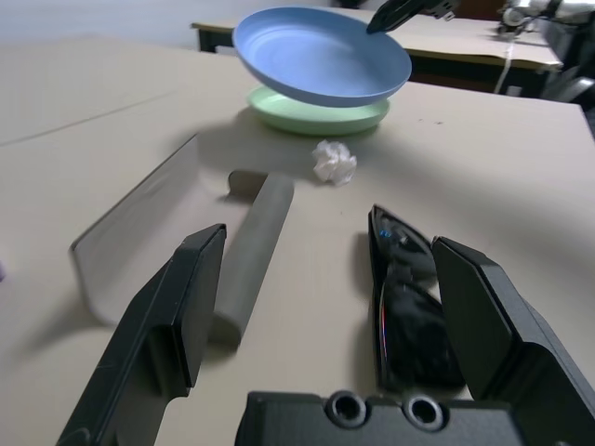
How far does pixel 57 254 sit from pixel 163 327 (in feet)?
0.75

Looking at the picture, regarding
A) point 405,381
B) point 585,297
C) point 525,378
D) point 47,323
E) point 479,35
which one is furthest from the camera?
point 479,35

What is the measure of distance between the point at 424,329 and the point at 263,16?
1.280ft

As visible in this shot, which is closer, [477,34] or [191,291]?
[191,291]

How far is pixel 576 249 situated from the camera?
0.28 m

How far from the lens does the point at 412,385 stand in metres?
0.18

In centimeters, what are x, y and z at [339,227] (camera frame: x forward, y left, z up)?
(30.0, -3.5, -0.1)

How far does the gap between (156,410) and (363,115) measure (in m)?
0.48

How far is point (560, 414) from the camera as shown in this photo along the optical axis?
0.07 meters

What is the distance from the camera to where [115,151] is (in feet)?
1.32

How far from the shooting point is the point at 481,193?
0.35m

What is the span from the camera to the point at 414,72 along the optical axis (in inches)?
39.83

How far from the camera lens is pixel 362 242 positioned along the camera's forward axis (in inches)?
11.19

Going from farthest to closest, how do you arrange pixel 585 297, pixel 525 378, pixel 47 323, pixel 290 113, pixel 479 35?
pixel 479 35 > pixel 290 113 > pixel 585 297 > pixel 47 323 > pixel 525 378

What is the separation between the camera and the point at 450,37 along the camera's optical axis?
3.756ft

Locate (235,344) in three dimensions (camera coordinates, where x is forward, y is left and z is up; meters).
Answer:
(0.198, 0.033, -0.064)

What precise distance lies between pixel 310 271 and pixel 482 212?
177 millimetres

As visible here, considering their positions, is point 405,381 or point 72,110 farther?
point 72,110

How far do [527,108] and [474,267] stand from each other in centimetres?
62.0

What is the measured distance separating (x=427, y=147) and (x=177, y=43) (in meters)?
1.17

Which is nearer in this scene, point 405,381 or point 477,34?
point 405,381

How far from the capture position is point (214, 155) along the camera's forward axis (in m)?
0.40

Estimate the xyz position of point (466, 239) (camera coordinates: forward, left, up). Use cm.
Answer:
(29.2, -13.6, -1.1)
